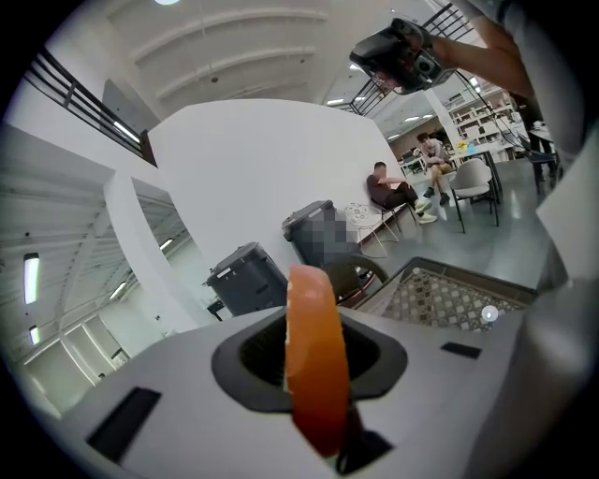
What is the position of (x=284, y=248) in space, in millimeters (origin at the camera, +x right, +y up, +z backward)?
(-235, -128, -2068)

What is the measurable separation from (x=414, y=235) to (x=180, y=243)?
235.24 inches

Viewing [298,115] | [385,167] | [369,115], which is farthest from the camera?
[369,115]

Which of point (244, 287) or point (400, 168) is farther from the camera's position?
point (400, 168)

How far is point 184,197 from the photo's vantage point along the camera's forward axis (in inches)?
64.58

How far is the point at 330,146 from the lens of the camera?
214.2cm

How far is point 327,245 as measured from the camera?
1355 millimetres

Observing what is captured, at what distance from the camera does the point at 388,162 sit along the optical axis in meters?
2.524

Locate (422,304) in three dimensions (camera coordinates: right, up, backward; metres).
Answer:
(0.423, -0.226, -0.376)

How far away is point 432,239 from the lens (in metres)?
1.499

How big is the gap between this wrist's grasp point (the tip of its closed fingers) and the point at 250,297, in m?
1.235

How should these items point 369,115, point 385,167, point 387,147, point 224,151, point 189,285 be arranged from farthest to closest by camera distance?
point 189,285, point 369,115, point 387,147, point 385,167, point 224,151

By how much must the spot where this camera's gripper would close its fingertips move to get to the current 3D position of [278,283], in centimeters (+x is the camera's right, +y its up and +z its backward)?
(-22.3, -37.0, -119.8)

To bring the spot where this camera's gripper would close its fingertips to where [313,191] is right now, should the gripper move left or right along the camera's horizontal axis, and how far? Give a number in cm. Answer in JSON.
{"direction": "right", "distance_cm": 18.0}

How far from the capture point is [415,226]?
1988 mm

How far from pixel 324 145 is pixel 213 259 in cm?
249.9

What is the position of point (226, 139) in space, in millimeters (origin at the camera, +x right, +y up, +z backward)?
(-1100, 1490, -1707)

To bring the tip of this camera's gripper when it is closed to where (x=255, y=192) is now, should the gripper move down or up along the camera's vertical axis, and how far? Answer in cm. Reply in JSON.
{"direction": "up", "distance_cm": 72.9}

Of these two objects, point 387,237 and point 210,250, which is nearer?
point 210,250

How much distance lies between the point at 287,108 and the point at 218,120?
1152mm

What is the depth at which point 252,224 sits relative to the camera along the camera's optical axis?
6.324 feet

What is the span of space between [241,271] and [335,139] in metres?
2.531

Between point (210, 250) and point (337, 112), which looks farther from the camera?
point (337, 112)

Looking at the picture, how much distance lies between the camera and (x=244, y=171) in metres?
1.833

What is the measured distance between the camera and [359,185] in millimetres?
2347

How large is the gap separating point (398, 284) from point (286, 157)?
214.4cm

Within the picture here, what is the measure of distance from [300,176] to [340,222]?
110.9 cm
